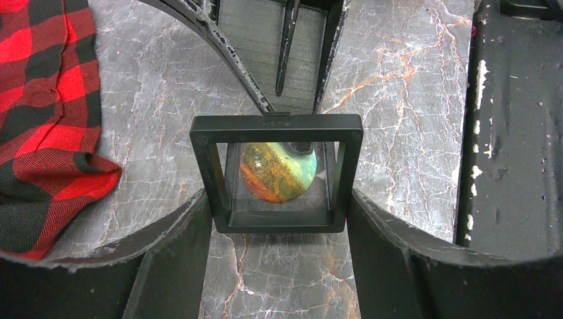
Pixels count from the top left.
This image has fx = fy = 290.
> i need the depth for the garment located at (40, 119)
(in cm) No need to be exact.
23 cm.
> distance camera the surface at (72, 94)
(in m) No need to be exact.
0.25 m.
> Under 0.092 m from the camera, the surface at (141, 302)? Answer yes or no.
Yes.
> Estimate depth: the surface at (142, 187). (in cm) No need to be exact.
20 cm.
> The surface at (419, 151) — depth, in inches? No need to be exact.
7 in.
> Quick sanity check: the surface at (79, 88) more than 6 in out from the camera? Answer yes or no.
Yes.
